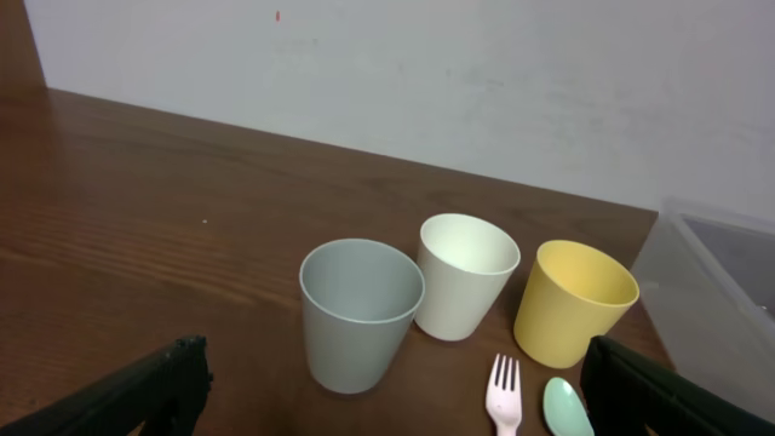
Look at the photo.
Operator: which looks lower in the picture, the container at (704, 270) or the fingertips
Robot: In the picture, the fingertips appear lower than the container at (704, 270).
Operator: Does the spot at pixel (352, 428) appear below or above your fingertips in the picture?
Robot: The spot at pixel (352, 428) appears below the fingertips in the picture.
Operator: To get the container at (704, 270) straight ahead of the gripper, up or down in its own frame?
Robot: Move down.
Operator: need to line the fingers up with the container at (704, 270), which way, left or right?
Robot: I'd say right.
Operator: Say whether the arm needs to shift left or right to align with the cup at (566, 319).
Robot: Should be right.
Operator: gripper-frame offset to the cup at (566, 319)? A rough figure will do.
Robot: You'd move 13 cm right, 12 cm down and 15 cm forward.
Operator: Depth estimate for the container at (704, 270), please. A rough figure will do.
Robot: I'd estimate 32 cm.
